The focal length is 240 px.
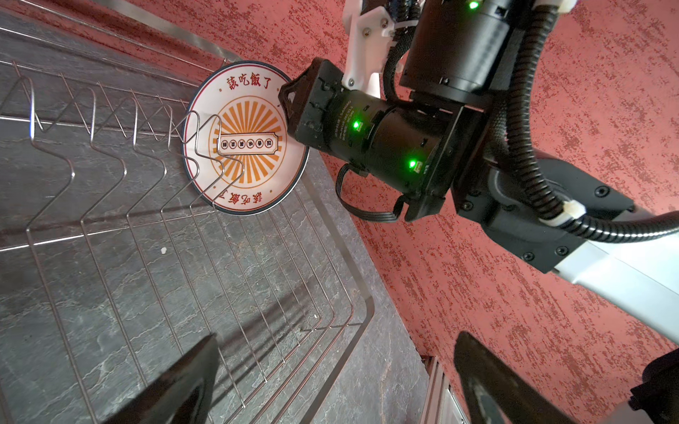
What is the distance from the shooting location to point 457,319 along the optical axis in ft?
2.00

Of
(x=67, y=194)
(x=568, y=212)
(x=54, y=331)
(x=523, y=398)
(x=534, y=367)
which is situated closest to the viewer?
(x=523, y=398)

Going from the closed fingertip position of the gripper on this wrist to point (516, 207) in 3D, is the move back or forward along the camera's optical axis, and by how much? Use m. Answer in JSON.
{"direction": "forward", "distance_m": 0.040}

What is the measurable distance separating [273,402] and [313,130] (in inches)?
11.42

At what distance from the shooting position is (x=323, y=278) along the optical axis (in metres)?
0.45

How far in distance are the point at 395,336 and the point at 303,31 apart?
25.30 inches

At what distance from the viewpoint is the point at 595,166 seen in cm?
46.1

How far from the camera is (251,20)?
1.351ft

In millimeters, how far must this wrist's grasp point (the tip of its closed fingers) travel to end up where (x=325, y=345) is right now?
320

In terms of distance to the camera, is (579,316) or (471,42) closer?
(471,42)

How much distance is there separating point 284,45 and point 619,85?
2.089 feet

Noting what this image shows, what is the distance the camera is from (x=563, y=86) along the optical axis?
473 mm

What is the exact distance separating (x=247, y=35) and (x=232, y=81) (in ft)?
0.62

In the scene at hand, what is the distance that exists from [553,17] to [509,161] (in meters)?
0.07

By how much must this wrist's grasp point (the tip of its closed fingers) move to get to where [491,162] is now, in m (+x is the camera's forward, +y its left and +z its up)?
(0.046, -0.092, 0.077)

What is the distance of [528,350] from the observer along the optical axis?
1.771 feet

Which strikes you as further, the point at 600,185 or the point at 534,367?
the point at 534,367

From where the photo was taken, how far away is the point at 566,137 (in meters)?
0.48

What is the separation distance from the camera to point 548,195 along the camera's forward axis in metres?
0.13

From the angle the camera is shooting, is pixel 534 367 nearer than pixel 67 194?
No

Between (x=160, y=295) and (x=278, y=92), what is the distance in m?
0.25

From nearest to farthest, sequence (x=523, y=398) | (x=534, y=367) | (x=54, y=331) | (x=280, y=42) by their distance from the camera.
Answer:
(x=523, y=398) → (x=54, y=331) → (x=280, y=42) → (x=534, y=367)

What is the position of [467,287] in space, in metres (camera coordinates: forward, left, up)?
(0.591, -0.324, -0.177)

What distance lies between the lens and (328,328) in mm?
393

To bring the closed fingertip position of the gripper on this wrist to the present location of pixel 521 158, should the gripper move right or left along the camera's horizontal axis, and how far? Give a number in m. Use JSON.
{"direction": "right", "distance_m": 0.101}

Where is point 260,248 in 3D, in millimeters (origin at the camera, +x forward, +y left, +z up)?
(367, 117, -54)

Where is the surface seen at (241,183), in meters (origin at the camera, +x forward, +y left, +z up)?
(0.309, 0.124, 0.033)
